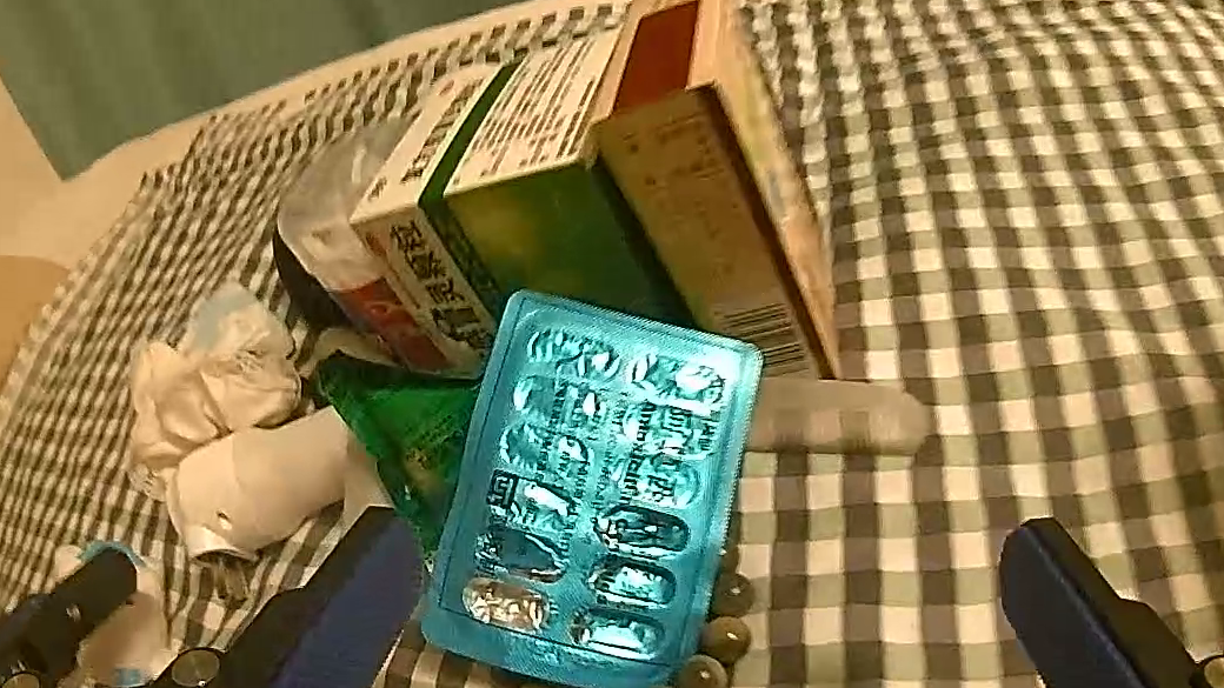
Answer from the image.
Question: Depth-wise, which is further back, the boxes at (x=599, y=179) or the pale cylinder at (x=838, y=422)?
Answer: That would be the pale cylinder.

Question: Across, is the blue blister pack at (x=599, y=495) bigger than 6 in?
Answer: no

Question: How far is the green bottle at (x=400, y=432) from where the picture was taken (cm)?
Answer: Approximately 18.5 cm.

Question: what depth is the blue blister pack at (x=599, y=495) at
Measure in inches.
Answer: 6.6 in or so.

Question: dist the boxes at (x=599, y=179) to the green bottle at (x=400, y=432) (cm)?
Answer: The distance is about 8.9 cm.

